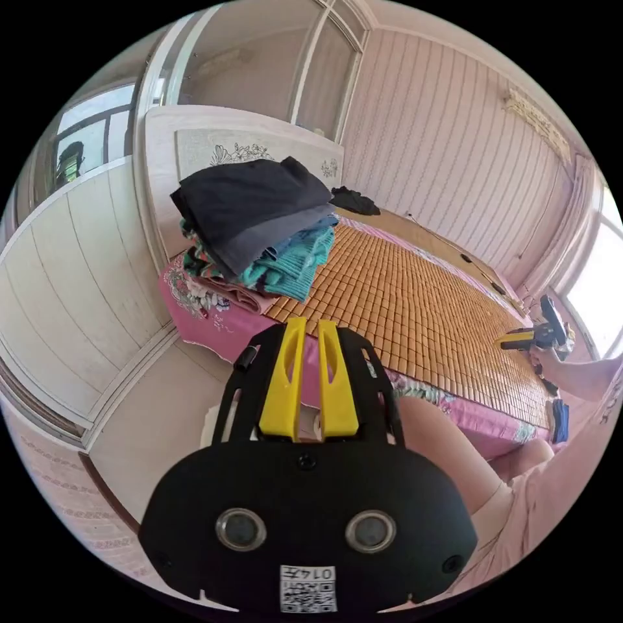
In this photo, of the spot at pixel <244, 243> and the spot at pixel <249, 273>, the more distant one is the spot at pixel <249, 273>.
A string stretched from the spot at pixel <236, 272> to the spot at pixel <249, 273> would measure 2 inches.
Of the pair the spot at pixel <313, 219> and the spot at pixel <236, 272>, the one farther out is the spot at pixel <313, 219>.
